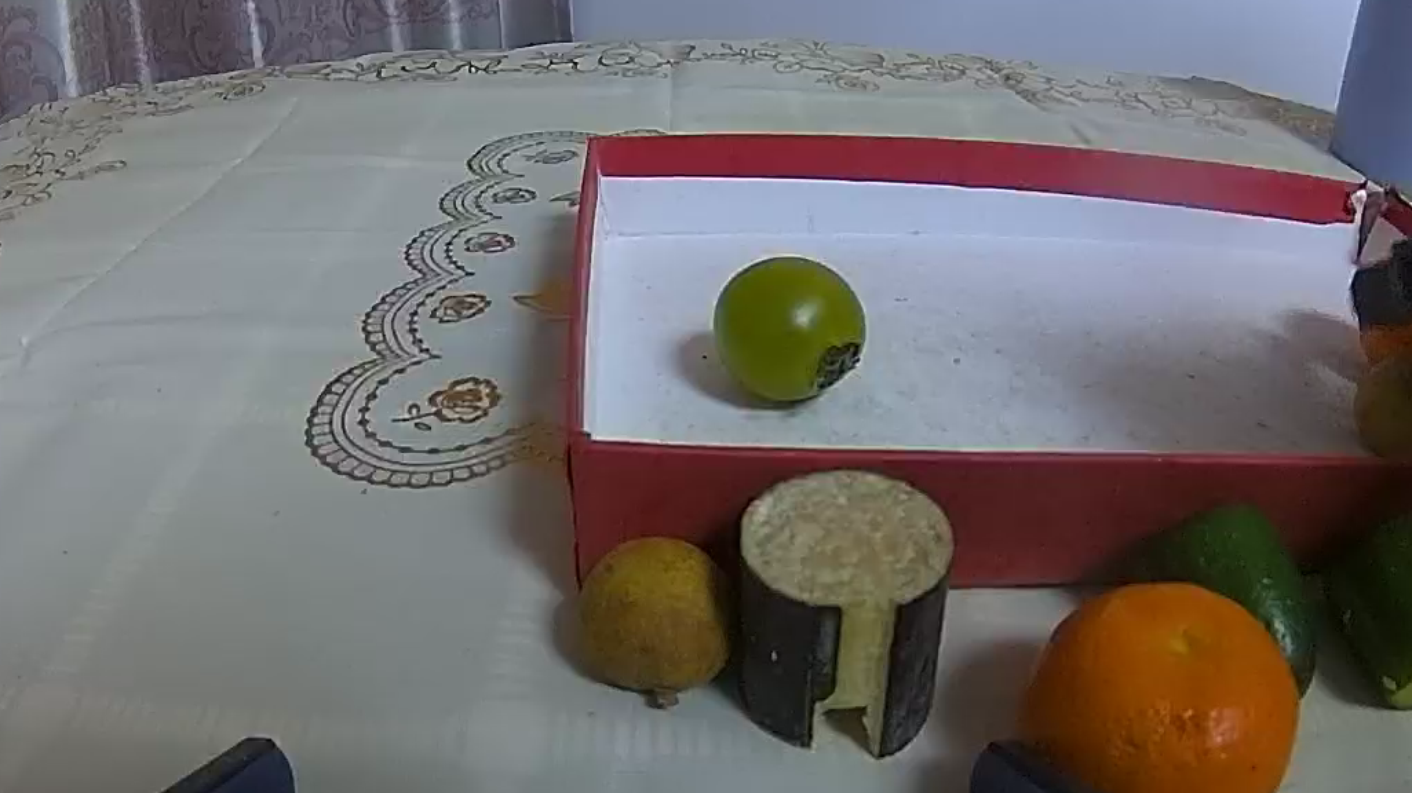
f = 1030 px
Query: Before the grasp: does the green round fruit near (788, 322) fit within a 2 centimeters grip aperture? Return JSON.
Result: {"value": false}
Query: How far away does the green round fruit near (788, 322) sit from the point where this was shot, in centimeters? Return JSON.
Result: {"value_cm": 23.1}
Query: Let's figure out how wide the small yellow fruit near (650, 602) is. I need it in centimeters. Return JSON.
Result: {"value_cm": 2.5}
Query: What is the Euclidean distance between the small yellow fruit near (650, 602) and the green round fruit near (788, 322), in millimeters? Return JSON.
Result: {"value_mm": 92}
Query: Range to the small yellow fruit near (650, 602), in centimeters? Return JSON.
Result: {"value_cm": 16.8}
